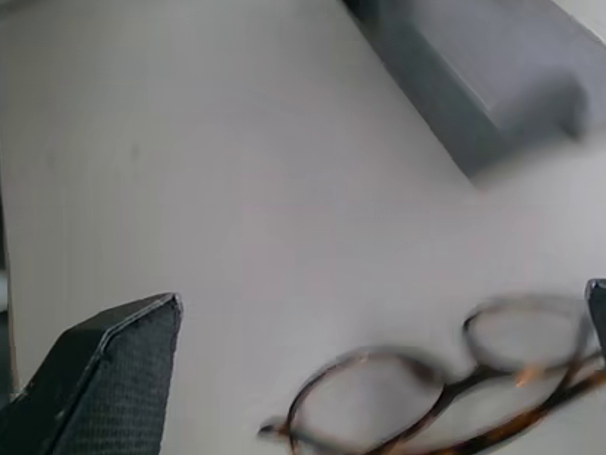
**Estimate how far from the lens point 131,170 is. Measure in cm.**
Its depth is about 26.4 centimetres.

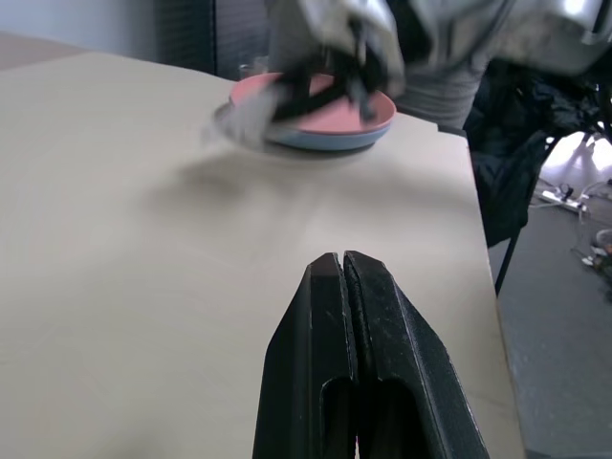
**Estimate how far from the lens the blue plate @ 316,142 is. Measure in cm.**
Its depth is about 37.7 centimetres.

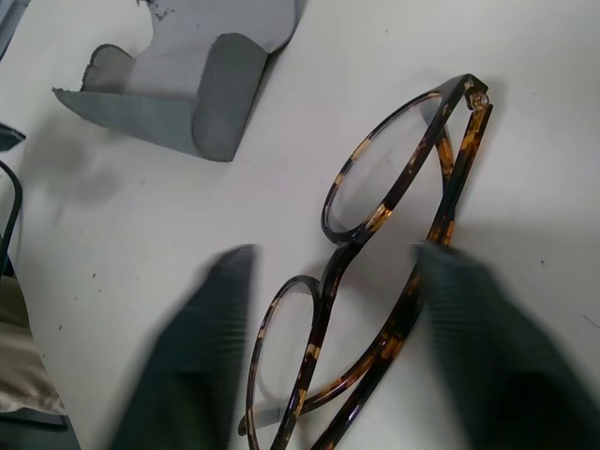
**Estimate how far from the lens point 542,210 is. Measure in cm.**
Its depth is about 9.6 centimetres.

